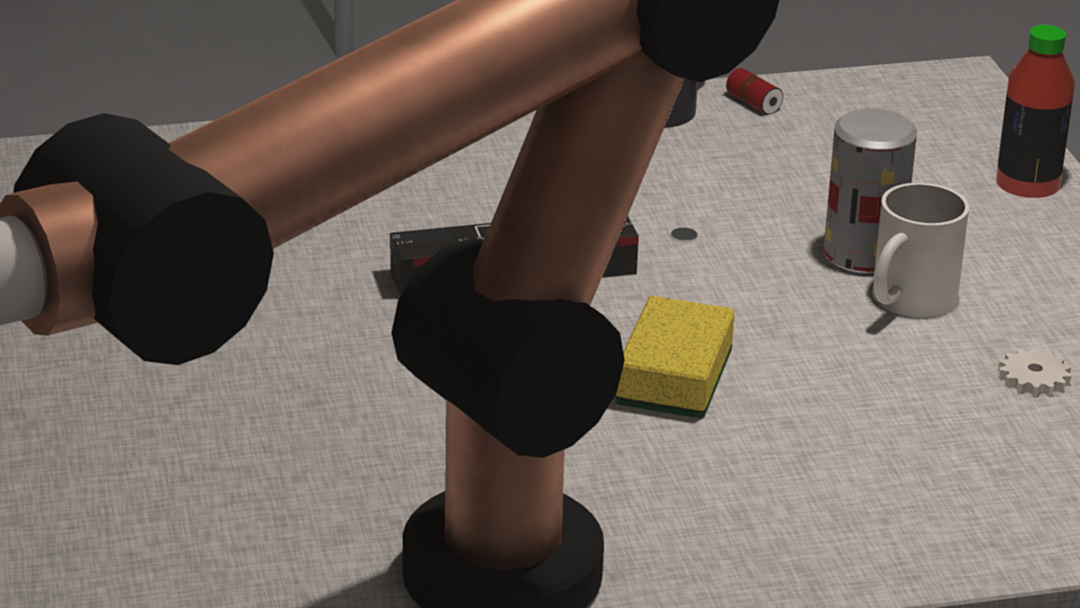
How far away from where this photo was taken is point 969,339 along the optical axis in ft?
7.033

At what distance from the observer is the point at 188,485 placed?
6.390 ft

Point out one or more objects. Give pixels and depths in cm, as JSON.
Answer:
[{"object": "can", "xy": [864, 181], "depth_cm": 217.8}, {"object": "mug", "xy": [920, 249], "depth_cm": 213.8}]

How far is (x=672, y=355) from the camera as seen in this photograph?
204.4 centimetres

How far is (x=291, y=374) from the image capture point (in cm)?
207.6

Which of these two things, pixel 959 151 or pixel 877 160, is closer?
pixel 877 160

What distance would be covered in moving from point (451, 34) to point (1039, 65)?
837 millimetres

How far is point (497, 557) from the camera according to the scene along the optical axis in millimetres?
1809

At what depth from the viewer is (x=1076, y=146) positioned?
12.704 ft

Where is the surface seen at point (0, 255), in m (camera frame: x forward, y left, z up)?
(1.458, 0.288, 0.026)

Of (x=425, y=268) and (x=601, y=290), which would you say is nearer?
(x=425, y=268)

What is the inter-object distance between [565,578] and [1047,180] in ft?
2.402

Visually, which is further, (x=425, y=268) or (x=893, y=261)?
(x=893, y=261)

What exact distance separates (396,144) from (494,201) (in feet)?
2.441

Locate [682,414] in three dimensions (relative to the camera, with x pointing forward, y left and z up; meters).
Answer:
(2.039, -0.106, -0.082)

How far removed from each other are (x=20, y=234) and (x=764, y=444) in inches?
28.12

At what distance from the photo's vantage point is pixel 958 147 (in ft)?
7.937

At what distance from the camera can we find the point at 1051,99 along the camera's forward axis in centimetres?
229.4
